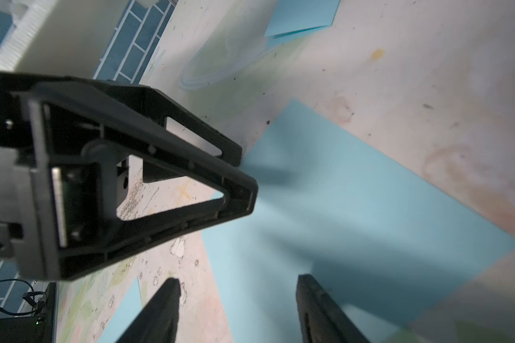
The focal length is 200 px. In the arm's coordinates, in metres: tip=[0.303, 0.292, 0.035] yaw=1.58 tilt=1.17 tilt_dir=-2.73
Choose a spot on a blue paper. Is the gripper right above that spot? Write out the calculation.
Blue paper: at (308, 2)
Going straight down, the gripper lands at: (266, 287)
Offset right in the picture ≈ 0.065 m
Offset up in the picture ≈ 0.187 m
Picture right, in the arm's axes = (cos(yaw), sin(yaw)) = (cos(1.58), sin(1.58)) = (-0.009, 1.000)
Picture up, in the arm's axes = (-sin(yaw), cos(yaw)) = (-1.000, -0.009)
Move = offset right * picture right + offset up * picture up = 0.065 * (-0.009, 1.000) + 0.187 * (-1.000, -0.009) = (-0.188, 0.063) m
New position = tip + move = (0.303, 0.292) + (-0.188, 0.063) = (0.115, 0.355) m
Distance to move = sqrt((-0.188)^2 + 0.063^2) = 0.198 m
Lined up (within 0.02 m)? 0.198 >= 0.02, so no
